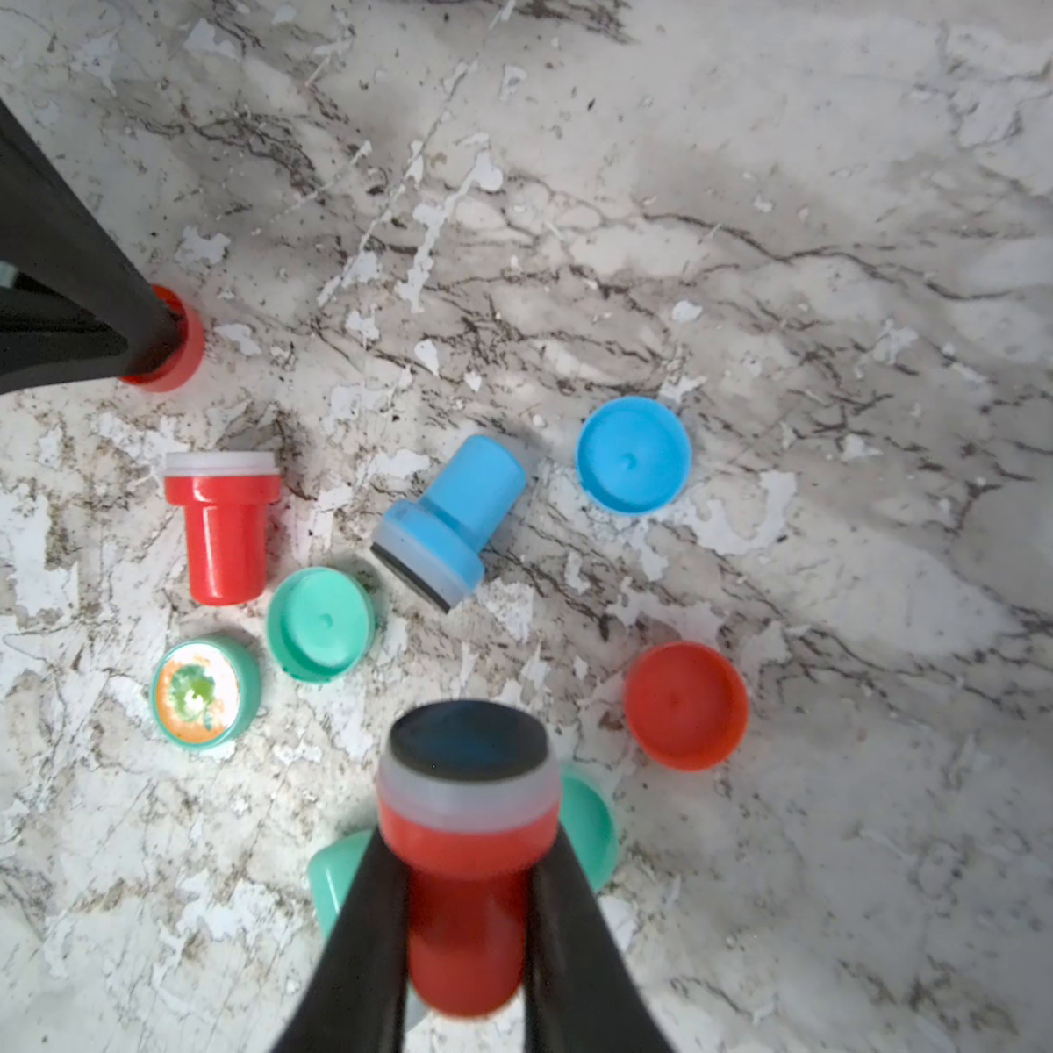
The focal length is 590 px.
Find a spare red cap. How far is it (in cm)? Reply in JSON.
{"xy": [685, 701], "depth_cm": 13.7}
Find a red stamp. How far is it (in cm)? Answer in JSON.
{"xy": [462, 939], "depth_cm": 7.6}
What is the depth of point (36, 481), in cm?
16.7
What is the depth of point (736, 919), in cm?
13.4
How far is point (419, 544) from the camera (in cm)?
12.4
